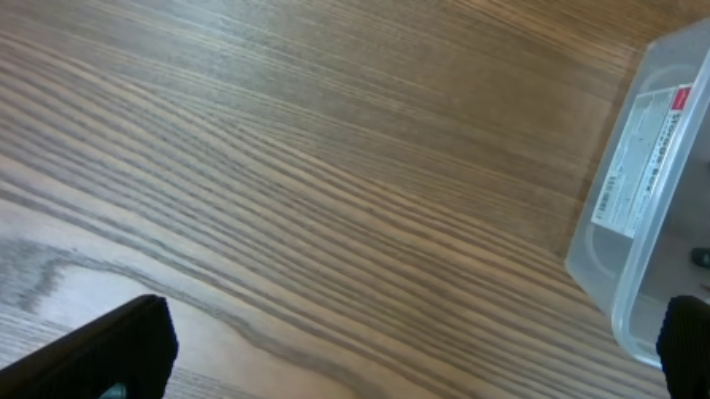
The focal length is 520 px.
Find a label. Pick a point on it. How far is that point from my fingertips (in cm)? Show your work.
Where the fingertips would meet: at (416, 321), depth ≈ 9.5 cm
Label: at (655, 113), depth ≈ 26.7 cm
Ahead = object depth − fingertip depth = 26.7 − 9.5 = 17.2 cm
Right of the fingertips ≈ 12.2 cm
Down from the fingertips ≈ -4.7 cm
Total distance = √(ahead² + right² + down²) = √(17.2² + 12.2² + (-4.7)²) = 21.6 cm
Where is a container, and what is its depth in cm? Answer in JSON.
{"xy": [691, 67], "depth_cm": 24.1}
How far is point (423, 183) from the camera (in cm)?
32.0
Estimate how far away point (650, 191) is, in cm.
23.7
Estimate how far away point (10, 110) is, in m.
0.298
